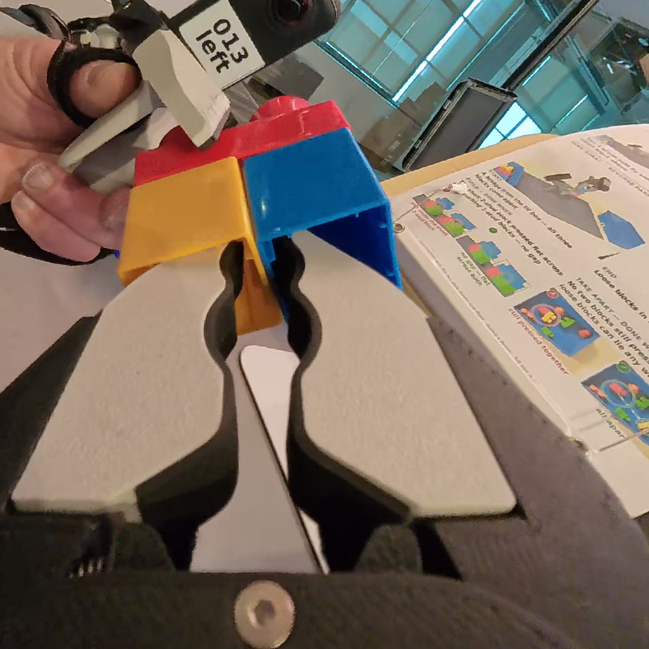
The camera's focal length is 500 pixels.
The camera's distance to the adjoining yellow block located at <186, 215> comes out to twelve centimetres.
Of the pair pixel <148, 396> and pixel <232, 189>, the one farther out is pixel <232, 189>.
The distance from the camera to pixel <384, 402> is eight centimetres.
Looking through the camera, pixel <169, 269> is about ten centimetres away.
